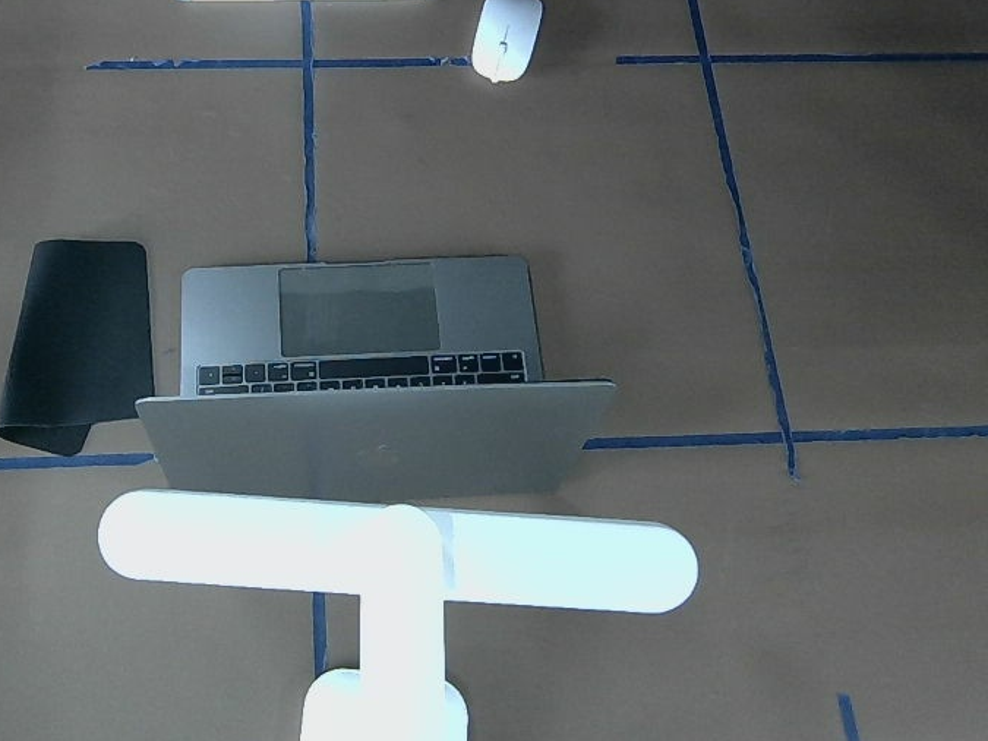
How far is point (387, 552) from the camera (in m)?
0.46
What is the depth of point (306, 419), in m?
0.65
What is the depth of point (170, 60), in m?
0.99
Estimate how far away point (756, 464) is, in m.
0.85
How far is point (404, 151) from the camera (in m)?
0.96
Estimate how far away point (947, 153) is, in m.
0.99
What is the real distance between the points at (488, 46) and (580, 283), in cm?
26.1
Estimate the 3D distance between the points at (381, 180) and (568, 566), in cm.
54.9
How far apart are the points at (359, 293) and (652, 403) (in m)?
0.27
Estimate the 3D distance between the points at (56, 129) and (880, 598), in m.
0.83
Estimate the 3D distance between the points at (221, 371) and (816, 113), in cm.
63.9
